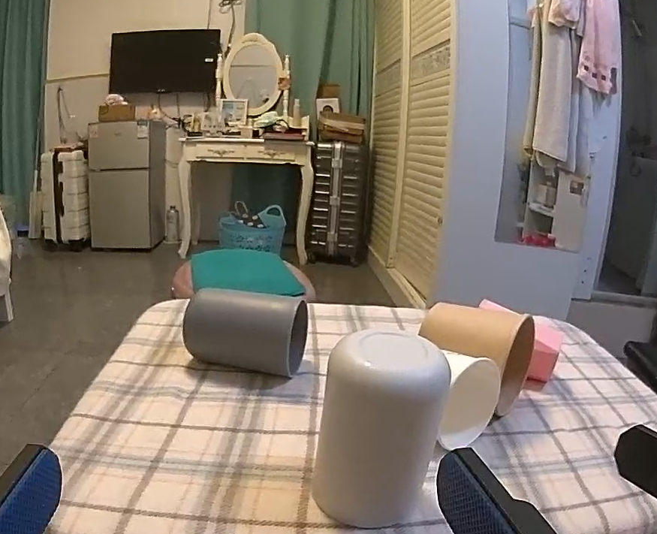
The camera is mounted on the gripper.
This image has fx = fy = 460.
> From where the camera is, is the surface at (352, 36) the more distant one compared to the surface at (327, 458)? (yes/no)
Yes.
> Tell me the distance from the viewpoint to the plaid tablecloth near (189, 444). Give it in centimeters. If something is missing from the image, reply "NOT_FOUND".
29.6
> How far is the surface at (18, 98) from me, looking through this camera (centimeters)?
266.4
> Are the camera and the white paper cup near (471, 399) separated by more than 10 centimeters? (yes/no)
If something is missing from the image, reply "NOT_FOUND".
Yes.
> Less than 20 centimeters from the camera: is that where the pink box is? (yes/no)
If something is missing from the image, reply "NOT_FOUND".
No.
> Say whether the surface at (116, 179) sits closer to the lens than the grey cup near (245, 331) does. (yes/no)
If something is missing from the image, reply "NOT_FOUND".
No.
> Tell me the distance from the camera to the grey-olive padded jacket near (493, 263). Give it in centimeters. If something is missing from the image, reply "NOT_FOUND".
NOT_FOUND
